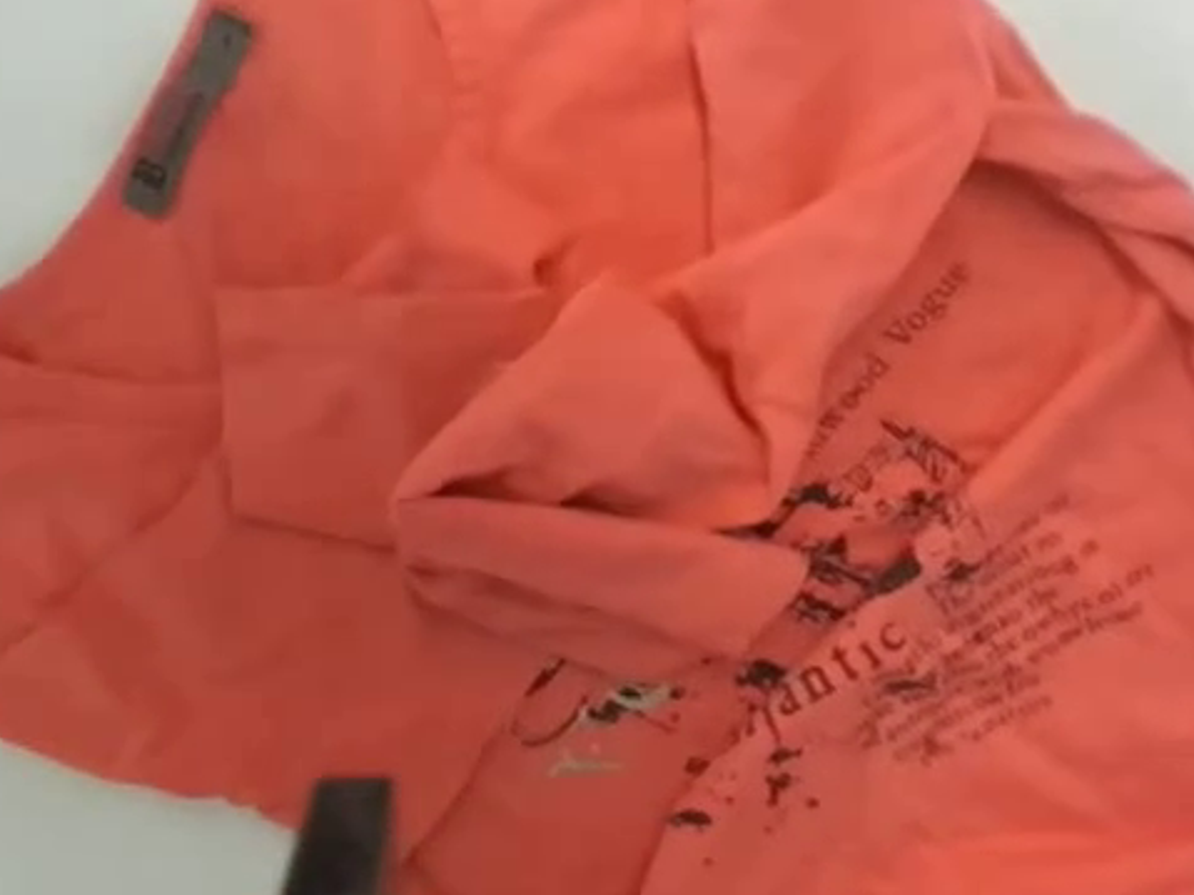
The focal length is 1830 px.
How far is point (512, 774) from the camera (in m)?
0.609
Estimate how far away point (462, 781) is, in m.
0.599
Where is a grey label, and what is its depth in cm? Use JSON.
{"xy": [228, 41], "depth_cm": 51.7}
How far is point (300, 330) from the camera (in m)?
0.543
